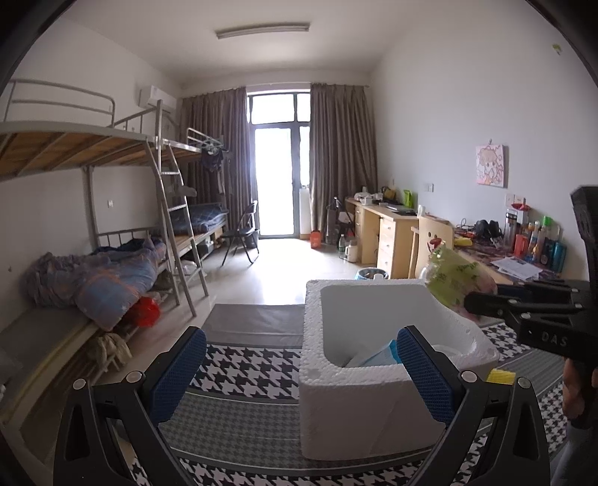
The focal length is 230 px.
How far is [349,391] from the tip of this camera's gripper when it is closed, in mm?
66

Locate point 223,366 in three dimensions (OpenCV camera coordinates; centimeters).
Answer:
(-13.4, 18.1, 35.1)

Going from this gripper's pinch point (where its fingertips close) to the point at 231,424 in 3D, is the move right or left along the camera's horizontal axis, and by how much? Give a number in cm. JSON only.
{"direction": "left", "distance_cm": 9.3}

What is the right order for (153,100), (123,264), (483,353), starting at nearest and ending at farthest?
(483,353)
(123,264)
(153,100)

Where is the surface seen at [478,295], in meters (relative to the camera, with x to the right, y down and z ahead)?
(0.145, 0.028, 0.146)

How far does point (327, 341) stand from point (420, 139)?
256.9 centimetres

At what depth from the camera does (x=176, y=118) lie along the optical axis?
298.0cm

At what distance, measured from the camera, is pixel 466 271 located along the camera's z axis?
0.550 feet

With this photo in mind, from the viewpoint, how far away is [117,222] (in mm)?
2038

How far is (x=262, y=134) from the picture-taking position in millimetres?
3468

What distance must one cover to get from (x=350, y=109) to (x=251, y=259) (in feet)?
9.519

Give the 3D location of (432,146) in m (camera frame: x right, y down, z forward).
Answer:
(1.306, -1.137, 1.825)

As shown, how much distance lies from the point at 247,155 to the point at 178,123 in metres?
1.477

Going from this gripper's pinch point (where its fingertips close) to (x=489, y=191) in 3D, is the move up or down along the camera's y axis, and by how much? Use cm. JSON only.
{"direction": "up", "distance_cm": 52.7}

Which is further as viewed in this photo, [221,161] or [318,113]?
[318,113]

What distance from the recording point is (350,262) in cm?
292.0

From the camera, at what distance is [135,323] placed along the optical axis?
138.3 cm

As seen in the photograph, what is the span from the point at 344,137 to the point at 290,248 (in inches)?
80.60

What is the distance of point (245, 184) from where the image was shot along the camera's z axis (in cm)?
352.0

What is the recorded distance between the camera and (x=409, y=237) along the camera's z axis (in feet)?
5.786

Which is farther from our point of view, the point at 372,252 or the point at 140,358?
the point at 372,252

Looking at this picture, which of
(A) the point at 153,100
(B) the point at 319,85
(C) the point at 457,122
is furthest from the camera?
(B) the point at 319,85

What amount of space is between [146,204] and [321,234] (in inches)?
107.38

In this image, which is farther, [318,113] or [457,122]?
[318,113]

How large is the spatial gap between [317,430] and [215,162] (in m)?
2.997

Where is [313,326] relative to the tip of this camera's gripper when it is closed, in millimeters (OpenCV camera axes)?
(11, 25, 73)

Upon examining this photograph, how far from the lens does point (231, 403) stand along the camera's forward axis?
27.6 centimetres
